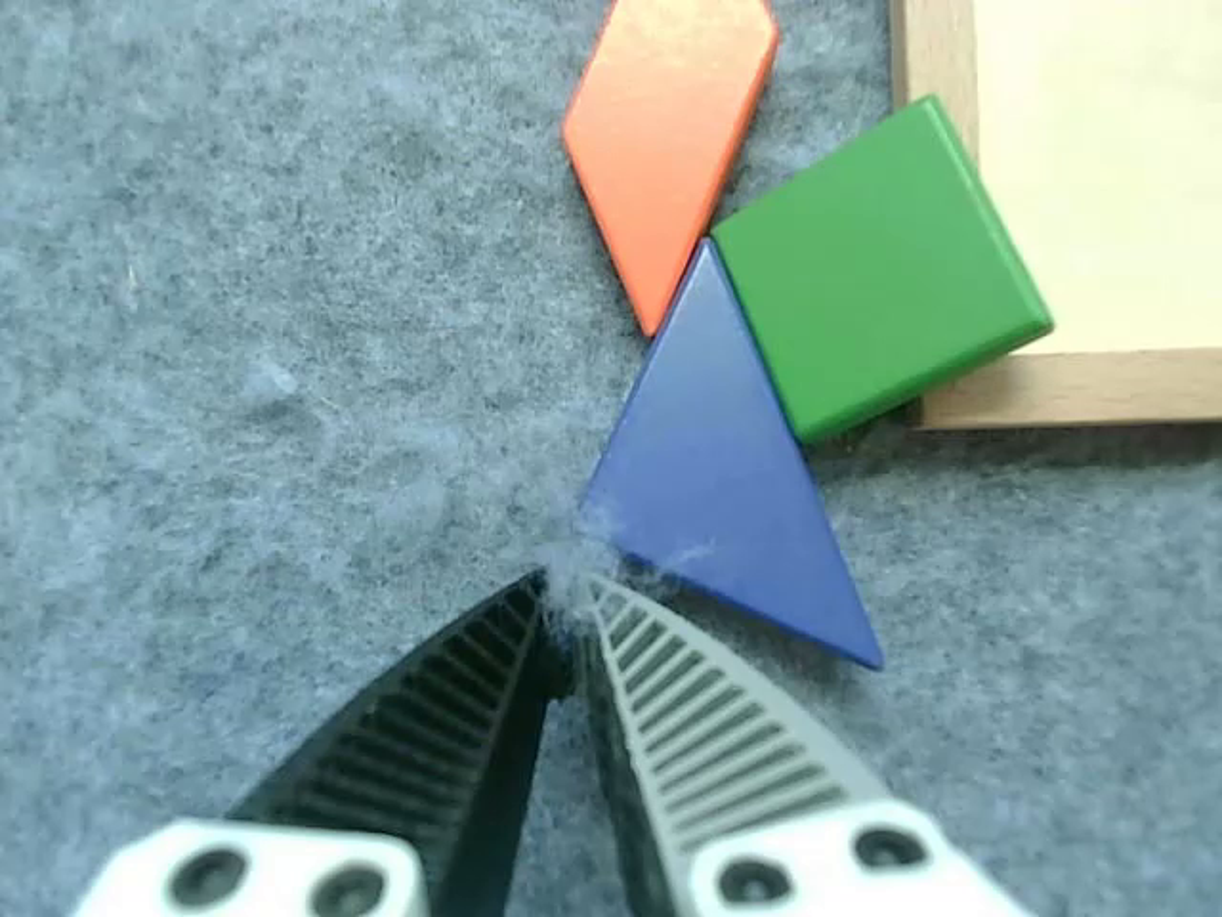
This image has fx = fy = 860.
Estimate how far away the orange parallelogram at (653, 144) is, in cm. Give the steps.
Real span: about 2.6 cm
Endpoints: (568, 109), (728, 176)
Span in pixels = sqrt((728 - 568)^2 + (176 - 109)^2) = 173 px
Distance from the camera = focal length * real span / span in pixels = 860 * 2.6 / 173 = 12.9 cm
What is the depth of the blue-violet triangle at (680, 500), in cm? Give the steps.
Real span: about 3.1 cm
Endpoints: (596, 536), (799, 450)
Span in pixels = sqrt((799 - 596)^2 + (536 - 450)^2) = 220 px
Distance from the camera = focal length * real span / span in pixels = 860 * 3.1 / 220 = 12.1 cm
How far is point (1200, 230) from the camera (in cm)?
12.5
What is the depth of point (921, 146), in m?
0.114
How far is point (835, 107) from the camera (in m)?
0.133
